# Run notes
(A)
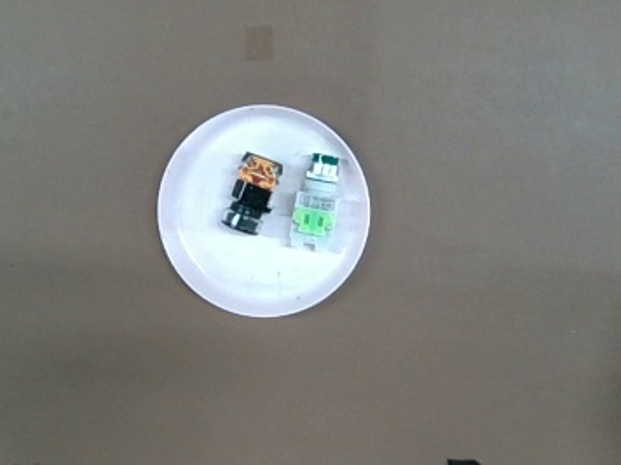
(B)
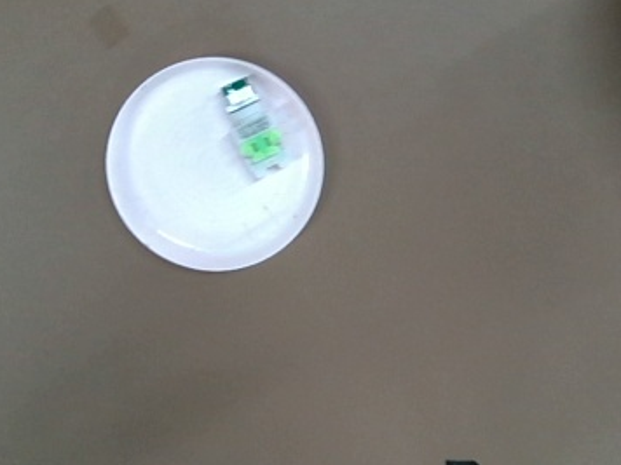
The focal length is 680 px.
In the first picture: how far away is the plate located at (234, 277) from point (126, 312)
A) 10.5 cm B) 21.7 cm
A)
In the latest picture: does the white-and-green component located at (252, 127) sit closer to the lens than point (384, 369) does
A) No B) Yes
B)
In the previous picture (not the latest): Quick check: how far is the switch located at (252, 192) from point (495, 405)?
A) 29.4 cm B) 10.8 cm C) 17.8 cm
A)
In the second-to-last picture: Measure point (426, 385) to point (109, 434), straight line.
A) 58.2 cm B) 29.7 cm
B)
